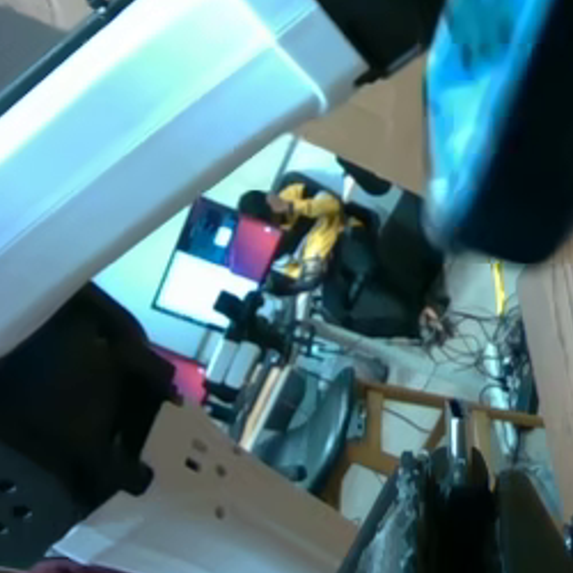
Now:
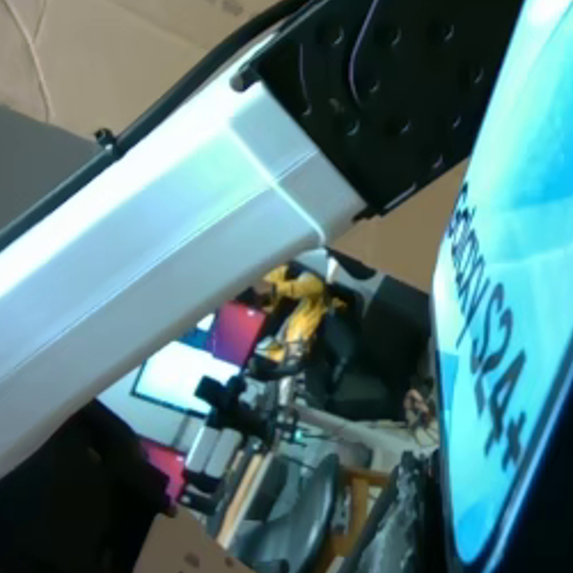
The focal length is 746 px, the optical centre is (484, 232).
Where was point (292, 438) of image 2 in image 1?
[309, 353]
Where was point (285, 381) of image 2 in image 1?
[302, 297]
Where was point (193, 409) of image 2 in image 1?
[213, 323]
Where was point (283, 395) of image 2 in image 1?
[300, 310]
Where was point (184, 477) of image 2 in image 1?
[205, 387]
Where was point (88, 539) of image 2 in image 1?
[94, 428]
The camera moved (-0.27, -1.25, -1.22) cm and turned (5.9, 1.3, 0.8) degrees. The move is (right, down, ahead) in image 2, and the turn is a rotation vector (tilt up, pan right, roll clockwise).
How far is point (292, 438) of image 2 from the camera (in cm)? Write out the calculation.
In image 1: (309, 353)
Lens distortion: small
Without the rotation = (309, 353) rotated by (-5.9, -1.3, -0.8) degrees = (289, 437)
Shift in x = 289 - 292 = -3 px, too small to triangulate
Depth by eye ~ 253.9 cm
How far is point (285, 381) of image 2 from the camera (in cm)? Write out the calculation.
In image 1: (302, 297)
Lens distortion: small
Without the rotation = (302, 297) rotated by (-5.9, -1.3, -0.8) degrees = (283, 379)
Shift in x = 283 - 285 = -2 px, too small to triangulate
Depth by eye ~ 270.9 cm
